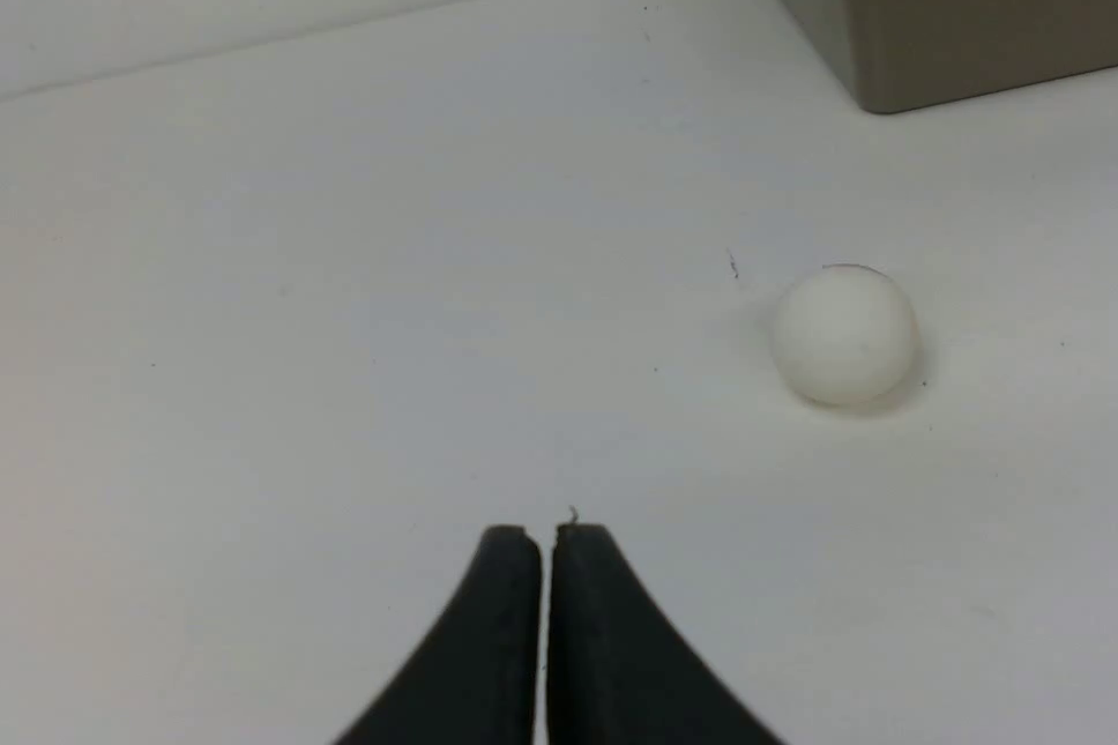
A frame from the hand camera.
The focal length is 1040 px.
Operator: Give your best guess for how wide the ball is. Roughly is fine. Say it as you would aloud.
Robot: four centimetres
Operator: From this vantage point, how far off is the ball? Roughly is fine. Say it as you would aloud.
Robot: twenty-nine centimetres
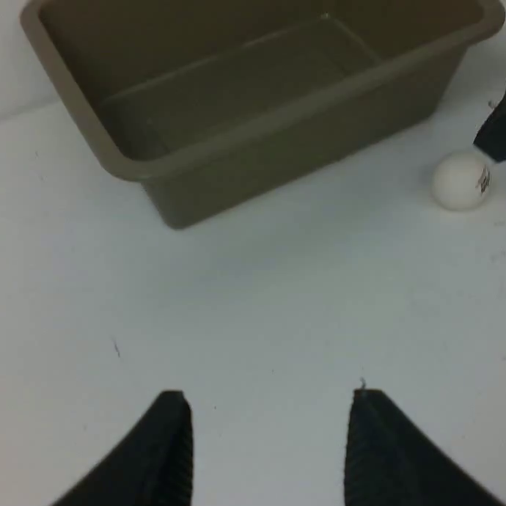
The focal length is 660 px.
Operator: From this vantage point, how far off is the ball? Roughly is fine. Say it as you would aloud.
Robot: forty-seven centimetres
